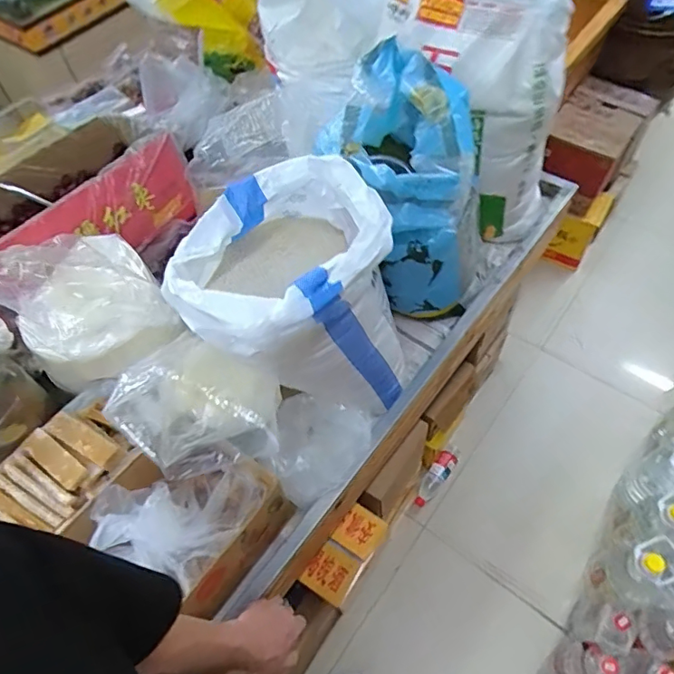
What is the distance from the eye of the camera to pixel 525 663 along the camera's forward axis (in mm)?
1445

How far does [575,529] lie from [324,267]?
5.287 ft

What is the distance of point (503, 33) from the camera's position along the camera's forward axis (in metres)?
0.892

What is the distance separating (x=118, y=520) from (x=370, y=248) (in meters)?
0.544

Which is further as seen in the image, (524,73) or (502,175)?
(502,175)

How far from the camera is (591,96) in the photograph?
201.5cm

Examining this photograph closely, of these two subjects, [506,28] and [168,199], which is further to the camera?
[168,199]

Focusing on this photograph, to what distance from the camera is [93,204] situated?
1033 millimetres

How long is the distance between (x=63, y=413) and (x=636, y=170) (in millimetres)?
2483

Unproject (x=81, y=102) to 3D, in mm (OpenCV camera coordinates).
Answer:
(-710, -652, 1438)

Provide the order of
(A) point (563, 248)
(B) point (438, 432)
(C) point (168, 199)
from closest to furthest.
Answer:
(C) point (168, 199) < (B) point (438, 432) < (A) point (563, 248)

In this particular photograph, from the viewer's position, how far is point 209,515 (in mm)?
834

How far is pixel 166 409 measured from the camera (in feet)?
2.827

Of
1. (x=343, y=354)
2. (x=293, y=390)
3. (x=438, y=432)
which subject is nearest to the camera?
(x=343, y=354)

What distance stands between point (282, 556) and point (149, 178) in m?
0.793

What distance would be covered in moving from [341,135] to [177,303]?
367mm

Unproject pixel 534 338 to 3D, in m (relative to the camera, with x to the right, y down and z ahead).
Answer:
(0.742, 0.005, 1.937)

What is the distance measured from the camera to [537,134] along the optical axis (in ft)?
3.312

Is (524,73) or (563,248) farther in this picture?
(563,248)

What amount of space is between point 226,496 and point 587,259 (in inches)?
85.31

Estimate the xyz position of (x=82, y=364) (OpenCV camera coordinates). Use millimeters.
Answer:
(-432, 47, 878)

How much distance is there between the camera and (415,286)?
39.48 inches

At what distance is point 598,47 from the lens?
1.958 m
